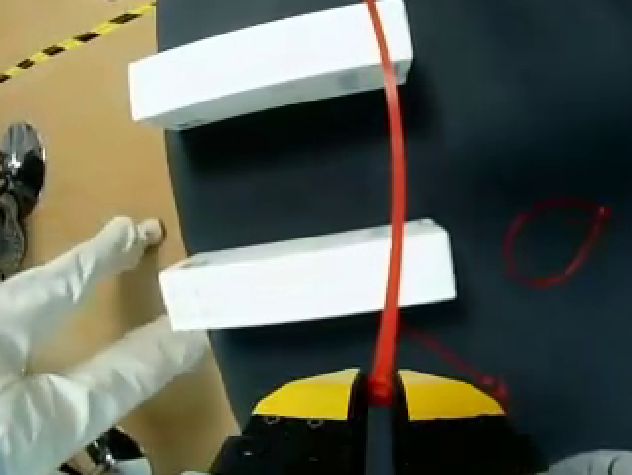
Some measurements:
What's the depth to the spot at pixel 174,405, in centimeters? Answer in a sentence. Along the camera's viewing axis, the spot at pixel 174,405 is 150.8 cm out.
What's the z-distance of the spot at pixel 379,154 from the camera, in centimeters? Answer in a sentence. The camera sees the spot at pixel 379,154 at a depth of 45.6 cm.
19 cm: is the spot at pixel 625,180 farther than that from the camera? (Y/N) Y
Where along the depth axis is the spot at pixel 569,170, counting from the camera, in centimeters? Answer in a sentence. In this image, the depth of the spot at pixel 569,170 is roughly 42.5 cm.
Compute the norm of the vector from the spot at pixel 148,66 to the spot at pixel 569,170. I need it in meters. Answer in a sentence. The spot at pixel 148,66 and the spot at pixel 569,170 sit about 0.484 m from each other.
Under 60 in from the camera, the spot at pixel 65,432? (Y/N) Y
